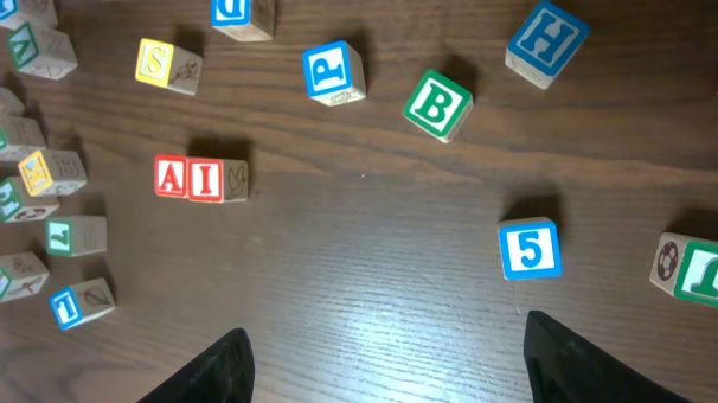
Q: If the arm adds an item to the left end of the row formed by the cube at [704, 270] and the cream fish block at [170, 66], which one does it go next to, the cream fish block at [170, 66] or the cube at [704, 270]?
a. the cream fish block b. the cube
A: a. the cream fish block
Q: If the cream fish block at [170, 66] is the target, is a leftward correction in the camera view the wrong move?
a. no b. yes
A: a. no
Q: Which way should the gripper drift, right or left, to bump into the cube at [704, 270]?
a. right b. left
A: a. right
